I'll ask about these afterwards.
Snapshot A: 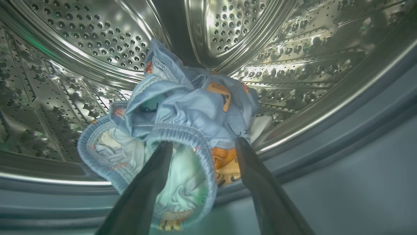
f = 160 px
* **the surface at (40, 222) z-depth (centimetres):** 10
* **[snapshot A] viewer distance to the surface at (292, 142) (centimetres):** 12
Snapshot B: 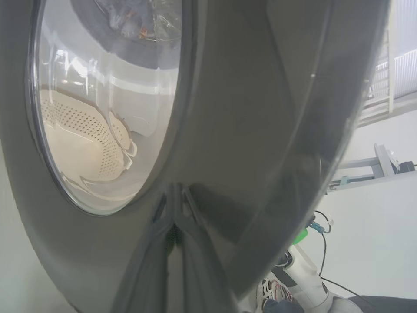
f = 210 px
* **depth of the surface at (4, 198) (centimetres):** 45
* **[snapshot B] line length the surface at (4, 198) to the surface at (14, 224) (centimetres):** 7
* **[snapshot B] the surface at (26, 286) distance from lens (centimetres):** 43
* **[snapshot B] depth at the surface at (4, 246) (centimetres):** 43
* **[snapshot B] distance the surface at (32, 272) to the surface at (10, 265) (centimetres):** 5
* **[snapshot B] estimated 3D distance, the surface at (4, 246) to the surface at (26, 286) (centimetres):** 11
